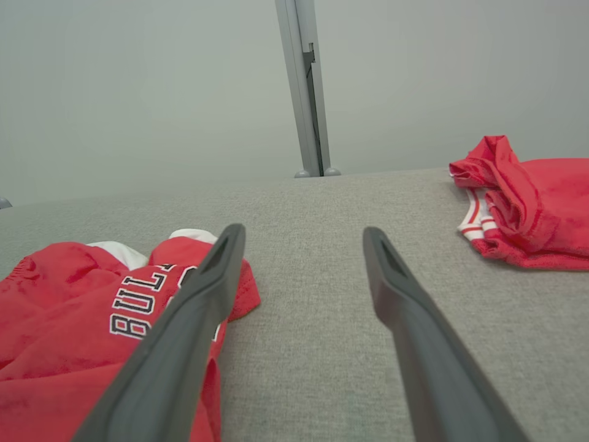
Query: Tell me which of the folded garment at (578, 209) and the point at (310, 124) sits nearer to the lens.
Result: The folded garment at (578, 209).
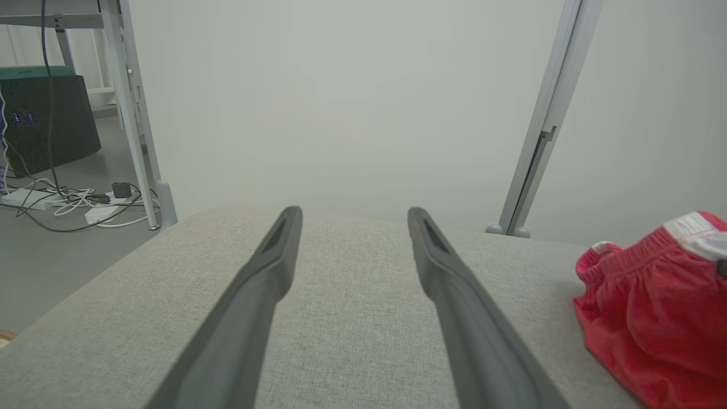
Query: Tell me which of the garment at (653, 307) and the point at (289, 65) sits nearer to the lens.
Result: The garment at (653, 307).
